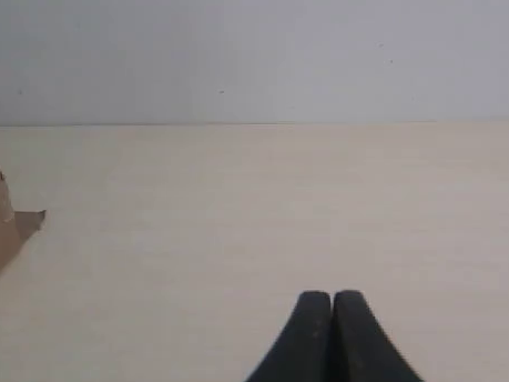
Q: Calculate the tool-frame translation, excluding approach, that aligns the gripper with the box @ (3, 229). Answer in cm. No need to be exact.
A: 26 cm to the left; 12 cm down.
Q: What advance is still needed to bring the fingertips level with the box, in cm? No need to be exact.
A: Around 31 cm.
